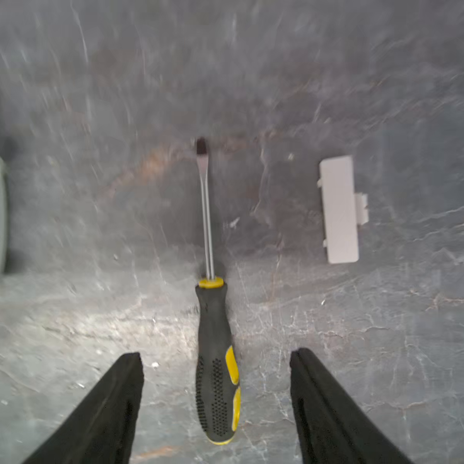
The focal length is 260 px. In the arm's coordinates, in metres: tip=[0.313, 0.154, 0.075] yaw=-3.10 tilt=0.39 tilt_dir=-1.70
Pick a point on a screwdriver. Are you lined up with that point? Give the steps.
Screwdriver: at (217, 372)
Going straight down, the gripper lands at: (211, 317)
Gap right in the image ~ 0.004 m
Gap up in the image ~ -0.027 m
Image right, in the arm's axes = (cos(yaw), sin(yaw)) = (cos(-3.10), sin(-3.10)) = (-0.999, -0.042)
Image up, in the arm's axes = (-sin(yaw), cos(yaw)) = (0.042, -0.999)
Move = gap right * image right + gap up * image up = 0.004 * (-0.999, -0.042) + (-0.027) * (0.042, -0.999) = (-0.005, 0.027) m
New position = tip + move = (0.313, 0.154) + (-0.005, 0.027) = (0.308, 0.181) m
Distance to move = sqrt((-0.005)**2 + 0.027**2) = 0.027 m
Lined up (within 0.02 m)? 0.027 >= 0.02, so no
